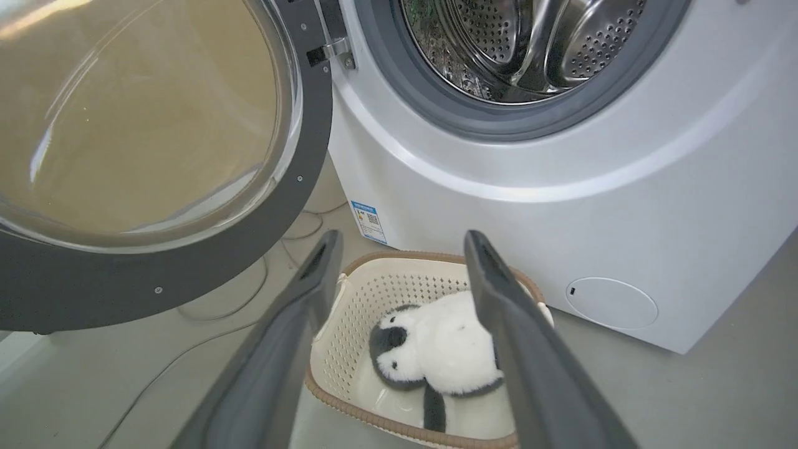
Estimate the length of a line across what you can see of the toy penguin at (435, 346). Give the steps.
True size ≈ 16.1 cm
Opposite edges: (401, 306), (476, 395)
Size in the image = sqrt((476 - 401)^2 + (395 - 306)^2) = 116 px
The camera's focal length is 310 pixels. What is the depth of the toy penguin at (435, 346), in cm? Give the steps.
Depth = focal length * true size / size in the image = 310 * 16.1 / 116 = 43.0 cm
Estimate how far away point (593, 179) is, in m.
0.346
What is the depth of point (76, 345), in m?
0.690
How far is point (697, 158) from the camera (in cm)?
26.5
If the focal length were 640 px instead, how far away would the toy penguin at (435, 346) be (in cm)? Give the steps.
Depth = focal length * true size / size in the image = 640 * 16.1 / 116 = 88.8 cm
